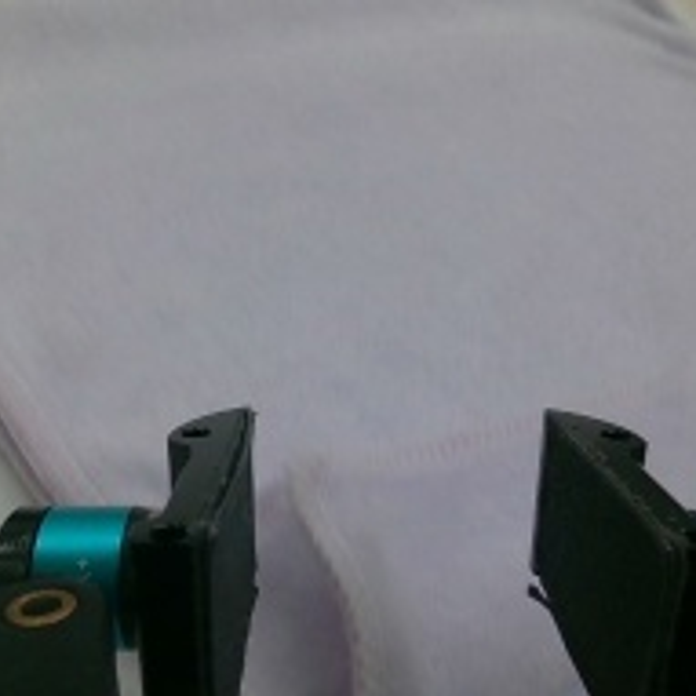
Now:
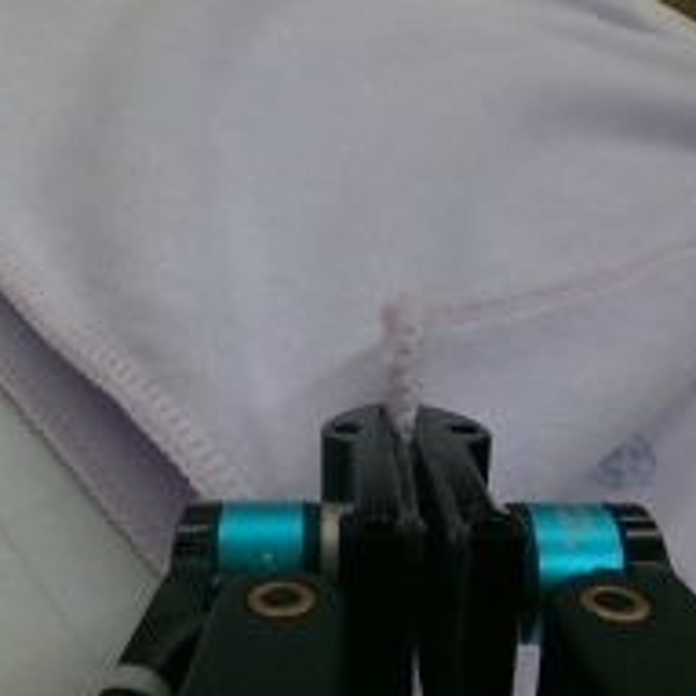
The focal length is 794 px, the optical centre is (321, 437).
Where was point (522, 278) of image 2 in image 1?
[651, 413]
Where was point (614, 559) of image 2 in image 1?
on the gripper
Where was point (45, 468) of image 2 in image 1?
out of view
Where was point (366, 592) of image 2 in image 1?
on the gripper
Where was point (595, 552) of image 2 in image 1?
on the gripper
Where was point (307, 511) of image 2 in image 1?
on the gripper
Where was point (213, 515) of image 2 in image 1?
on the gripper
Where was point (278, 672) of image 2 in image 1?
on the gripper
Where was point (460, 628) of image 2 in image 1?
on the gripper
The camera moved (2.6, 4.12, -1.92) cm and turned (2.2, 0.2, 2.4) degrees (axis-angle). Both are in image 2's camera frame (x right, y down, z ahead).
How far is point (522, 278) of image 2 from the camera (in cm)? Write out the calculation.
Same point in image 1: (651, 413)
Lens distortion: small
With the camera's turn undone = (651, 413) rotated by (-2.2, -0.2, -2.4) degrees = (647, 430)
Parallax in y = 430 - 278 = 152 px
Pixels from centre = 430 - 437 = -7 px
Depth = (focal length × move down - pixels from centre × move ahead) / parallax = (794 × 4.12 - (-7) × (-1.92)) / 152 = (3271.28 - 13.44) / 152 = 3257.84 / 152 = 21.4 cm
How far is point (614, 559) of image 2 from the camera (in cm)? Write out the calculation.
Same point in image 1: it moves with the camera, so can't triangulate
Depth ≈ 8.0 cm
